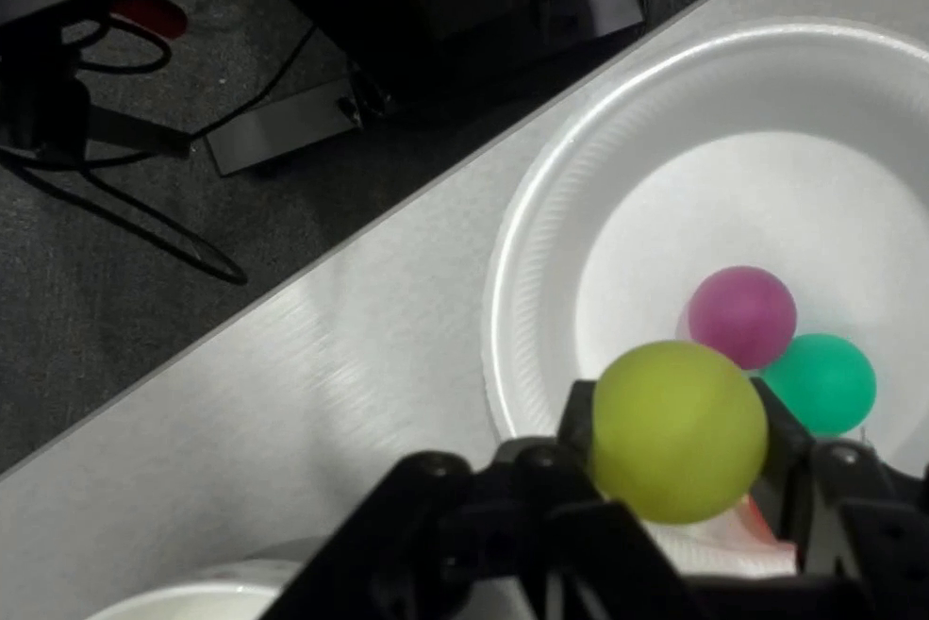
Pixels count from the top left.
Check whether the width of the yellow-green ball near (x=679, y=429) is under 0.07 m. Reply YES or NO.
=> YES
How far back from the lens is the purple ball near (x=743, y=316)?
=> 24.9 cm
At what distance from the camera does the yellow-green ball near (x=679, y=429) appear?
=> 14.3 cm
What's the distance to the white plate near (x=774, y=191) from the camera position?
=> 27.6 cm
